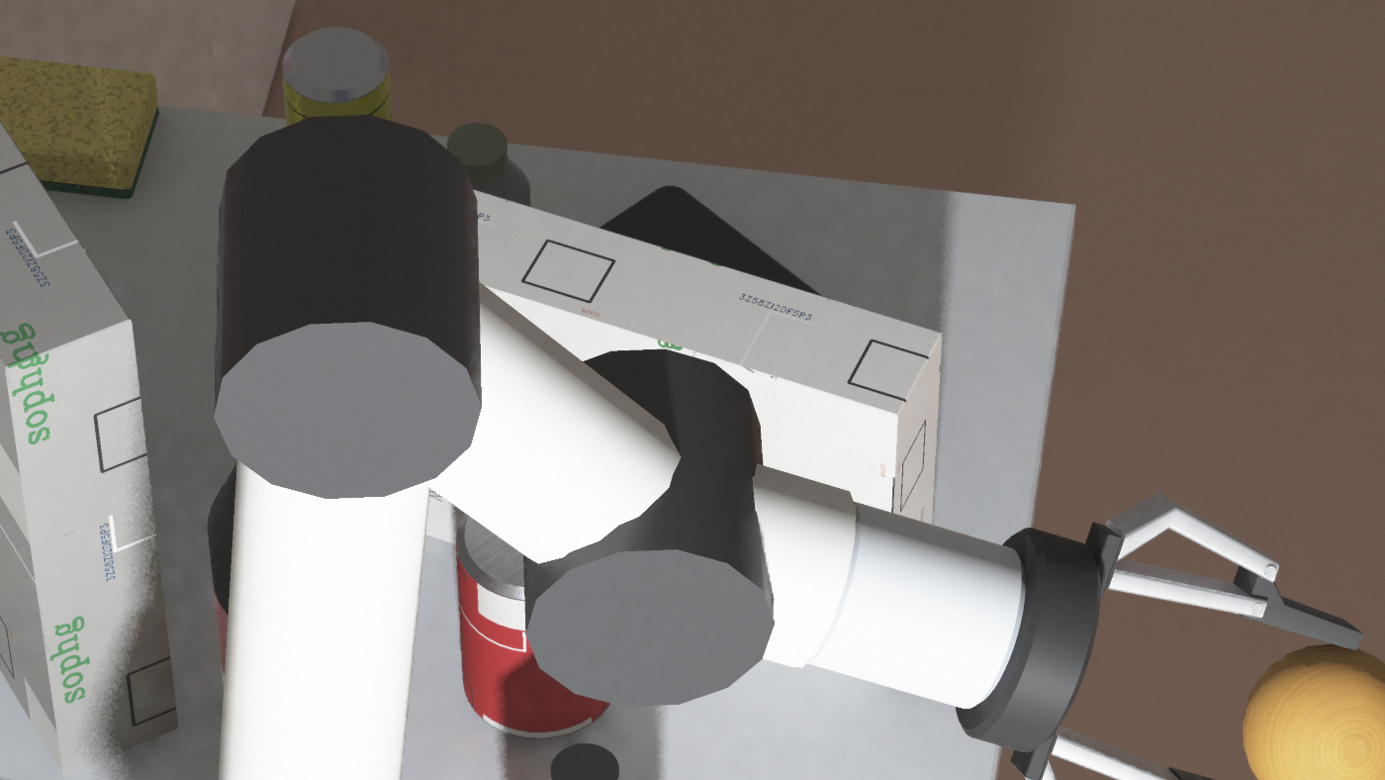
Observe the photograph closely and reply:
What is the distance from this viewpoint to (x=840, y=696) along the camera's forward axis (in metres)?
2.461

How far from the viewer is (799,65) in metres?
3.876

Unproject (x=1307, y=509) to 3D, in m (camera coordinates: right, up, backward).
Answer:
(0.426, -0.083, -3.581)

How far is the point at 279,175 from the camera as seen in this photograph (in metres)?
1.765

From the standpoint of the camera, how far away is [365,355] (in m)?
1.723

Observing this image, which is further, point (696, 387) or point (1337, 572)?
point (1337, 572)

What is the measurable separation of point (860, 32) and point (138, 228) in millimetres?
1313

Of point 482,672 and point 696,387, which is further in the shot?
point 482,672

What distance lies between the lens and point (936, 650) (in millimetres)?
1907

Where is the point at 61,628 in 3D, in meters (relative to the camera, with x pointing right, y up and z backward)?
(-0.287, -0.108, -2.353)

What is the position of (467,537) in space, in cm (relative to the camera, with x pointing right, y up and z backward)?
(-10.4, -6.8, -238.2)

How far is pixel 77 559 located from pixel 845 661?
533 mm

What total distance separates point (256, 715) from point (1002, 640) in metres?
0.276

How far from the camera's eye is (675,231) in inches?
104.55

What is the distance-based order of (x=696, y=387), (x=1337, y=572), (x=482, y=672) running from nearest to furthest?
(x=696, y=387) < (x=482, y=672) < (x=1337, y=572)

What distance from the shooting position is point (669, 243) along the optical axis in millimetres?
2650

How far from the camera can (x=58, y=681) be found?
237.8 cm

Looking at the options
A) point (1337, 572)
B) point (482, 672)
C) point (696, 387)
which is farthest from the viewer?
point (1337, 572)

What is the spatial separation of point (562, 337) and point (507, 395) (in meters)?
0.586

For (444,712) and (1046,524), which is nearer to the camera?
(444,712)

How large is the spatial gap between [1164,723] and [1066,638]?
1.564 m

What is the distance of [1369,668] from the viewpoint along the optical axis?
1951mm

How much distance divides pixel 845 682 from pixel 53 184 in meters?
0.520
